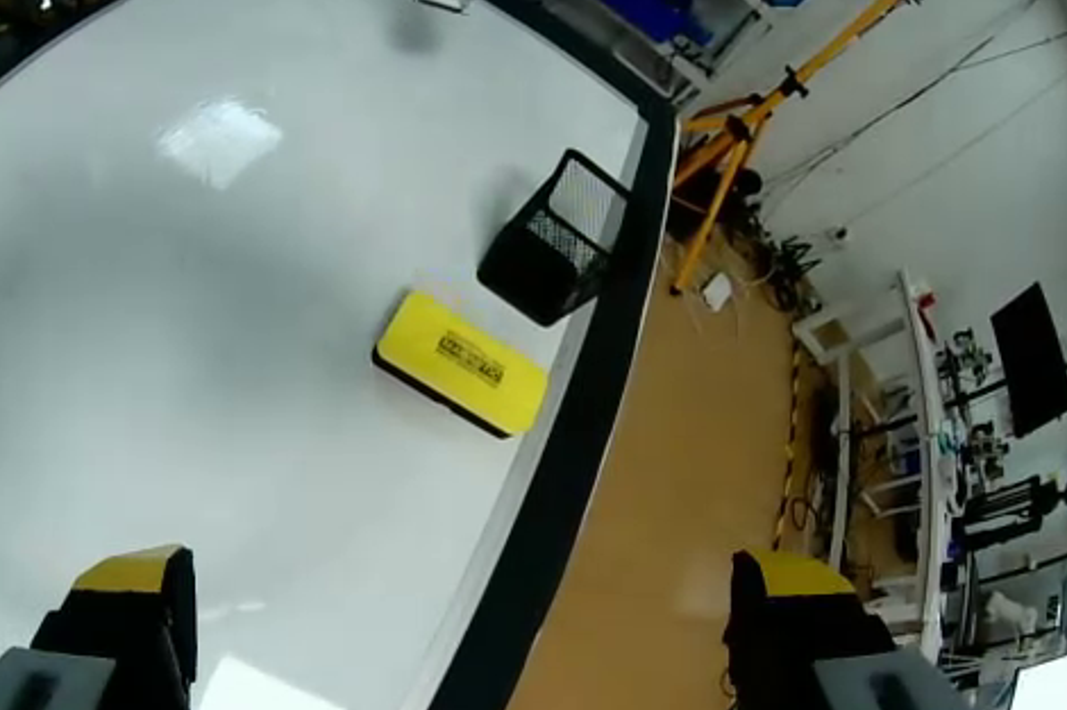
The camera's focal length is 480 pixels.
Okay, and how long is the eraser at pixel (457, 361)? About 11.1 cm
